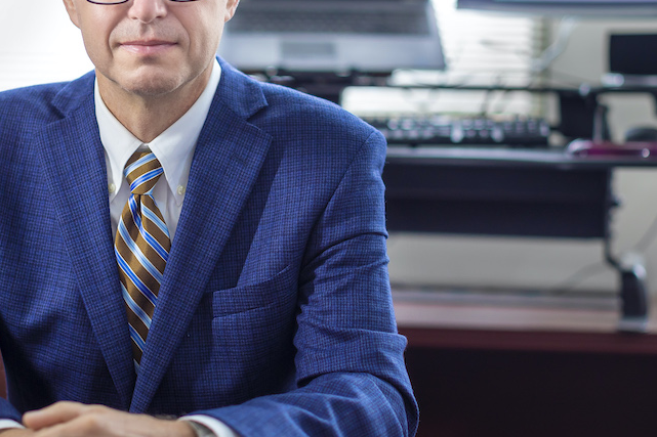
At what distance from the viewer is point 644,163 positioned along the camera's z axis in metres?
1.55

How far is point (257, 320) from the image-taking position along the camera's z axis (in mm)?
1016

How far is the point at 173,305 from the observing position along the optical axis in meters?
0.99

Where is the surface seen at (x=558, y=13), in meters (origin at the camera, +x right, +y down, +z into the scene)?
(0.48, -0.43, 1.75)

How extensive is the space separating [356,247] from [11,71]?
5.58 feet

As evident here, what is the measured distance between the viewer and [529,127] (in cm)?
172

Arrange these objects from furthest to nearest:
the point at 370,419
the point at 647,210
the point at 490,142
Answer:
the point at 647,210 > the point at 490,142 > the point at 370,419

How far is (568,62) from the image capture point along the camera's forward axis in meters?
2.12

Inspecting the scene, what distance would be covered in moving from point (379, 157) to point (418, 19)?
82 cm

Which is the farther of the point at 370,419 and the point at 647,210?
the point at 647,210

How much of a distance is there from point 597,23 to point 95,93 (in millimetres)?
1431

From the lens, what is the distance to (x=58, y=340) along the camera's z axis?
1039 millimetres

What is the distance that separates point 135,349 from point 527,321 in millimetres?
858

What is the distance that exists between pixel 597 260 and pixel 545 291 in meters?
0.32

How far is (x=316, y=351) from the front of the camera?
96 cm

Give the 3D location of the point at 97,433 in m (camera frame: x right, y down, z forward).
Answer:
(-0.19, 0.18, 0.71)

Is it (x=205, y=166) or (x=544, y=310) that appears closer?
(x=205, y=166)

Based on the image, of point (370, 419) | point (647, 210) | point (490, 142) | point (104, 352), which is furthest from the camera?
point (647, 210)

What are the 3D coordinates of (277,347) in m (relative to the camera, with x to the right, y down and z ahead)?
(-0.06, 0.16, 1.05)

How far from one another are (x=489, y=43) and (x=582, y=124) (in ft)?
1.57

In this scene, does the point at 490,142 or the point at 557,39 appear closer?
the point at 490,142

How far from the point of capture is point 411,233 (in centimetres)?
189

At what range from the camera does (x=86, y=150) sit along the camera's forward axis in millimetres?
1059
